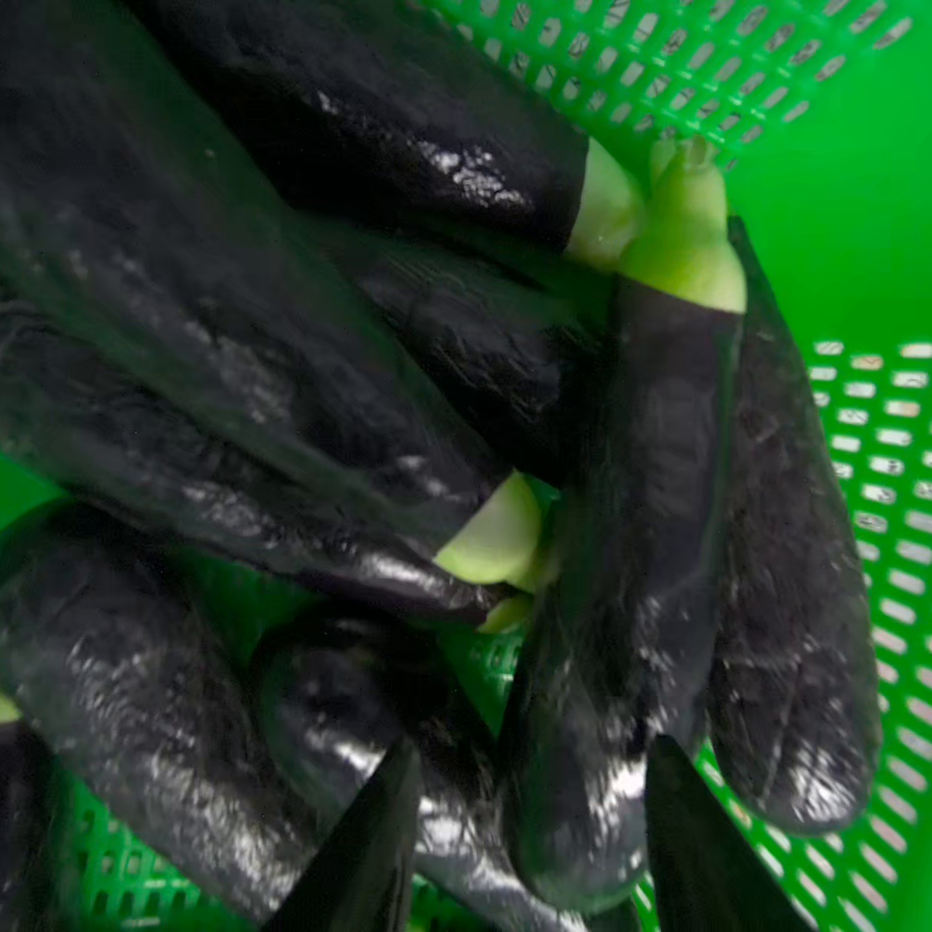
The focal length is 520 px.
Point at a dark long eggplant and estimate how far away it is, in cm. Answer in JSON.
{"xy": [23, 111], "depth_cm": 6.8}
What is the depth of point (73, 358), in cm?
9.4
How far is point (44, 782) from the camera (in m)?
0.125
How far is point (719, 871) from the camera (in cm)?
6.5
